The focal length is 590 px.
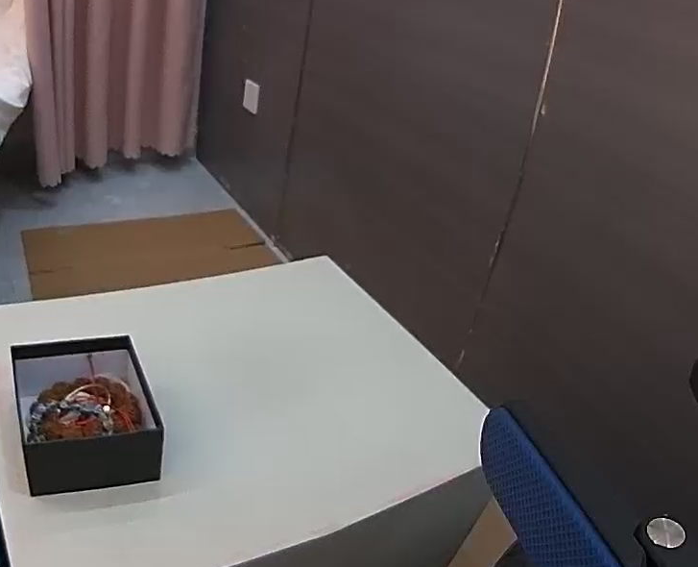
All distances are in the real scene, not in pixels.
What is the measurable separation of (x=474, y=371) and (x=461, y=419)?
0.556 m

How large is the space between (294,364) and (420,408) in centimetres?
13.3

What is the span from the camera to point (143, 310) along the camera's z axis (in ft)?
1.998

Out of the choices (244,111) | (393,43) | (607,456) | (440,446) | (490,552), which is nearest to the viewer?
(440,446)

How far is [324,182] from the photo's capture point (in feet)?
4.749

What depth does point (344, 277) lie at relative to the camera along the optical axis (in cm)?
74.4

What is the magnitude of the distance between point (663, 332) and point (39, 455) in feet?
2.536

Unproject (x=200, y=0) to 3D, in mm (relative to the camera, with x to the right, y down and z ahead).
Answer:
(-489, -981, 1836)

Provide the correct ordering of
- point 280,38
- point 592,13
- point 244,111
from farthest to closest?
point 244,111 → point 280,38 → point 592,13

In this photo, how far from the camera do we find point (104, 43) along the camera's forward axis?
5.353 ft

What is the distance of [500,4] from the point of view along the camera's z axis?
898 mm

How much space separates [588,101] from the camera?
0.805m

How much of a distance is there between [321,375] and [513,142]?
0.572m

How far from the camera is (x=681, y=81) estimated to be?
2.196 feet

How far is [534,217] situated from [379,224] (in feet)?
1.394

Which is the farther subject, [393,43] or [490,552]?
[393,43]

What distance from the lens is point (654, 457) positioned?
0.780 meters

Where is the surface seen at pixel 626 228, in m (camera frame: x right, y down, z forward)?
(0.406, -0.070, 0.790)

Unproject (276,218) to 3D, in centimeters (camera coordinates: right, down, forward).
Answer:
(-20.5, -18.5, 168.1)

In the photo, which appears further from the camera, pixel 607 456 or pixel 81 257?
pixel 81 257

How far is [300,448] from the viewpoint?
0.491 metres

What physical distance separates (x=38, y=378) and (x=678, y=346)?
0.783m

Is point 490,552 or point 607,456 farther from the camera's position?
point 490,552
